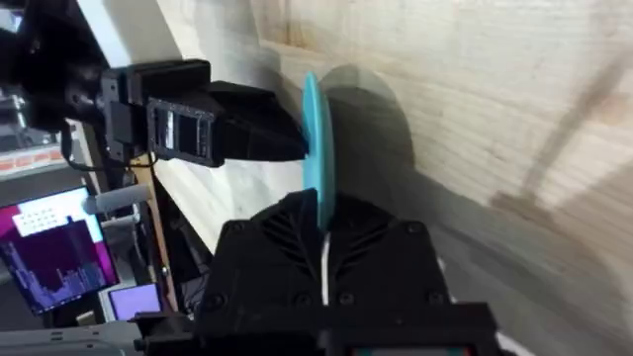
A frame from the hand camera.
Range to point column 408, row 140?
Around 0.192 meters.
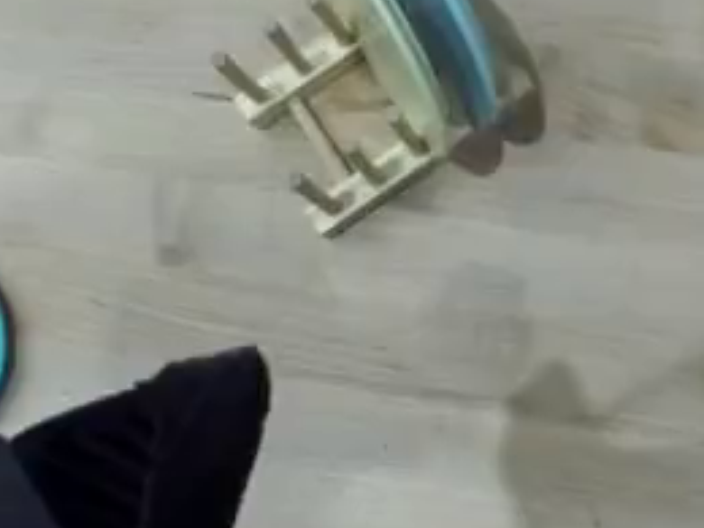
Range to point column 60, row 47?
Around 0.554 meters.
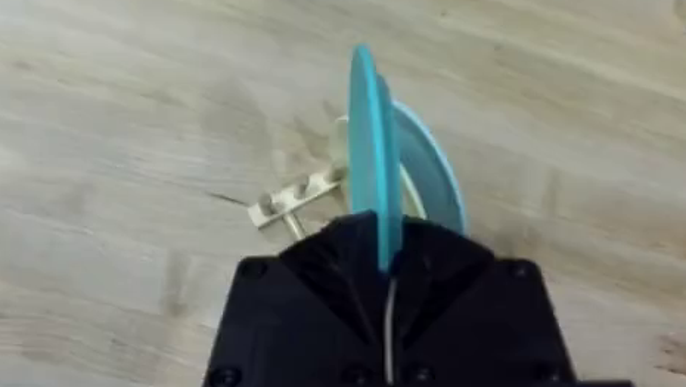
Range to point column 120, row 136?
Around 0.404 meters.
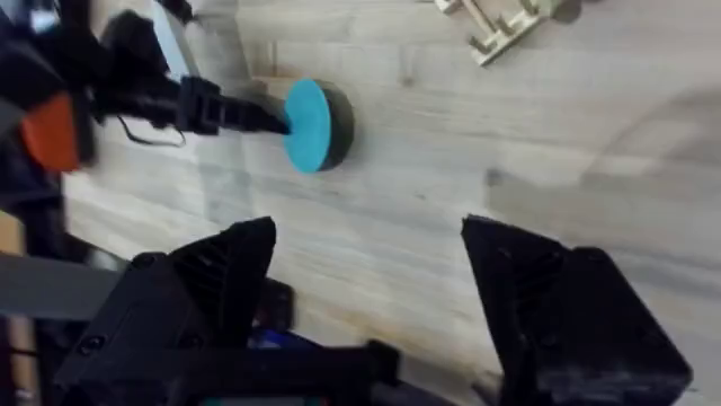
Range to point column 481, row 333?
Around 0.459 meters.
